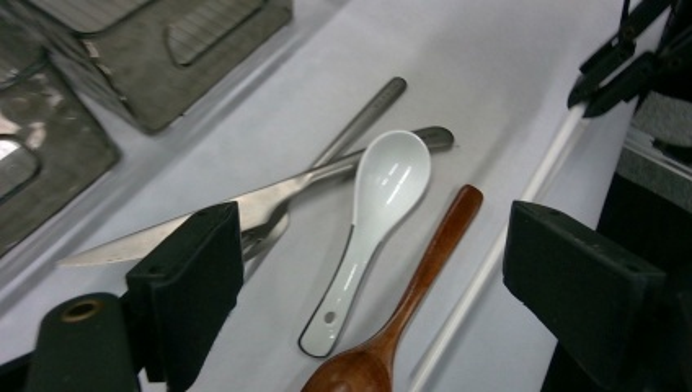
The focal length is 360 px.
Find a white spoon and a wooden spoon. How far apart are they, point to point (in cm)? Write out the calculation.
White spoon: pixel (392, 175), depth ≈ 21.2 cm
Wooden spoon: pixel (356, 371), depth ≈ 16.6 cm
Offset in the image plane ≈ 9.7 cm
Depth offset = 21.2 - 16.6 = 4.6 cm
Straight-line distance = √(offset in the image plane² + depth offset²) = √(9.7² + 4.6²) = 10.7 cm
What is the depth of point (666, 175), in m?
0.95
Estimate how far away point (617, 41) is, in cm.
19.3
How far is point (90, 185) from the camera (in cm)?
20.2
